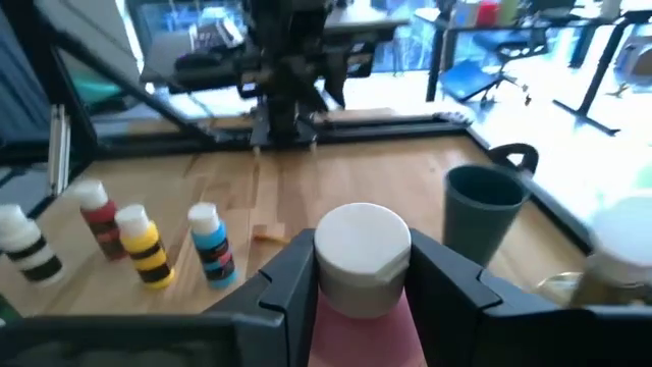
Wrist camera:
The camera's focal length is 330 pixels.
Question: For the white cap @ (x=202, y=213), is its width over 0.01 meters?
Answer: Yes

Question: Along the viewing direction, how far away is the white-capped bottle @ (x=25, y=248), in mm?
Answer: Around 342 millimeters

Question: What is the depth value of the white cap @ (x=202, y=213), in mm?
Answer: Around 321 millimeters

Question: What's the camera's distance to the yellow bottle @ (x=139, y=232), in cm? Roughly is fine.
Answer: Around 33 centimeters

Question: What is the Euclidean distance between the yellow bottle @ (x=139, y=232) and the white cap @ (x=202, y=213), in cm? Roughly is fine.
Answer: Around 7 centimeters

